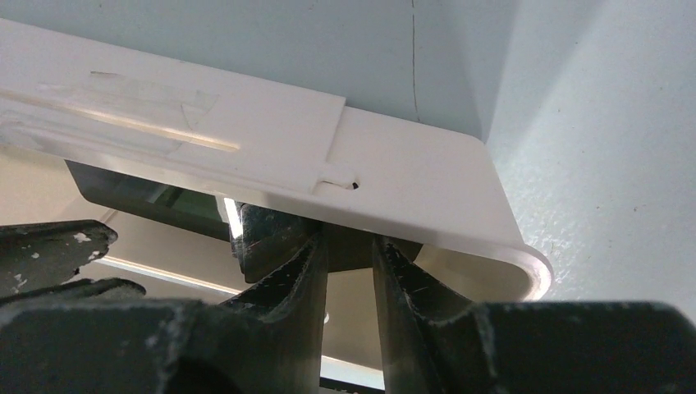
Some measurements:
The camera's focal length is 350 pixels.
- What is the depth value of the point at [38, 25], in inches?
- Estimated at 5.5 inches.
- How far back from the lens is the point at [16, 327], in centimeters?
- About 3.3 centimeters from the camera.
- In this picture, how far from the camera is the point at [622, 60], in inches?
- 4.3 inches.
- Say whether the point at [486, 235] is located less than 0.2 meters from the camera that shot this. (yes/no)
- Yes.
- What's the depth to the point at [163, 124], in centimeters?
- Somewhere near 10.1 centimeters.
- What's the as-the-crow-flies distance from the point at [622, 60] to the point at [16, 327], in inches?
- roughly 5.9 inches
